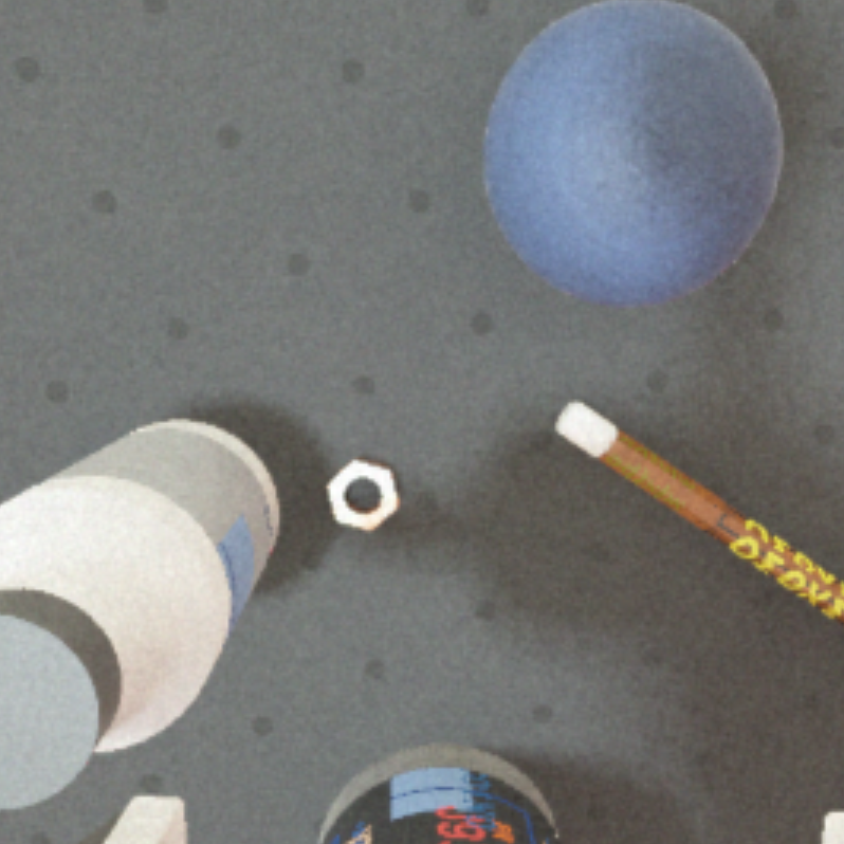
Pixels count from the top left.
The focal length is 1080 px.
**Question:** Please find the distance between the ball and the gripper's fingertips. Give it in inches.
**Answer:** 5.4 in.

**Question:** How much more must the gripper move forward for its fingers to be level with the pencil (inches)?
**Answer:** 6.2 in.

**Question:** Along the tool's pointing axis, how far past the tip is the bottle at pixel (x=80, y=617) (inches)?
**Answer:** 1.3 in.

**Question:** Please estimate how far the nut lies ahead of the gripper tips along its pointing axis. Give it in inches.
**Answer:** 5.9 in.

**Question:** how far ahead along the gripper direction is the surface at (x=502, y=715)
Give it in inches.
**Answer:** 6.2 in.

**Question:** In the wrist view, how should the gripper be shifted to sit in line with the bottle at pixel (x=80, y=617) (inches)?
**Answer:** Left: 2.5 in / up: 0.7 in.

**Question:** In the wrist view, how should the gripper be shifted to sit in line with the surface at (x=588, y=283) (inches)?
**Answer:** Right: 0.7 in / up: 2.4 in.

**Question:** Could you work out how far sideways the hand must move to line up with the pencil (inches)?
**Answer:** Right: 2.6 in.

